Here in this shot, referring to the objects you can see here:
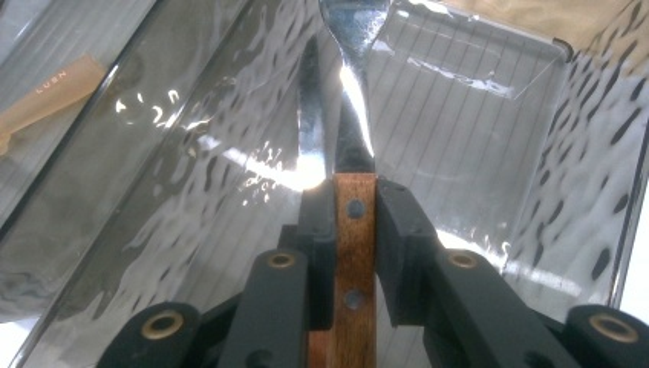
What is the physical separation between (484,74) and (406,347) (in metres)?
0.162

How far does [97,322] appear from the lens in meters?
0.122

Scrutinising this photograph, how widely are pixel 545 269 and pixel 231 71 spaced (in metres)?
0.152

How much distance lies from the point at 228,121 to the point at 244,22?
4.3 cm

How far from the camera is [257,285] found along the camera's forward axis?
0.197 ft

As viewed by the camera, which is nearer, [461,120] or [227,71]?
[227,71]

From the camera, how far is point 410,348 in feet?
0.537

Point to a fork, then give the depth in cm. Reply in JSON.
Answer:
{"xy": [348, 98], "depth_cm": 9.1}

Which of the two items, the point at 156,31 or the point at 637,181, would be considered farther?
the point at 156,31

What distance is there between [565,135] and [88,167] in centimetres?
21.7

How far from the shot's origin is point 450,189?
7.21 inches

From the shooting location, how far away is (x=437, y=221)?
0.587 ft

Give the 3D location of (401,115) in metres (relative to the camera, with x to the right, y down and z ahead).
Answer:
(0.046, -0.040, 0.196)

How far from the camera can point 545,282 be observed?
0.130 metres

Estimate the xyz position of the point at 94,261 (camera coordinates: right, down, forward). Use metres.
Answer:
(-0.075, 0.025, 0.108)

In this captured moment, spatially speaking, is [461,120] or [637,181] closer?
[637,181]

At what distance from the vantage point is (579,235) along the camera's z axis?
122 millimetres

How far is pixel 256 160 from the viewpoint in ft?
0.626
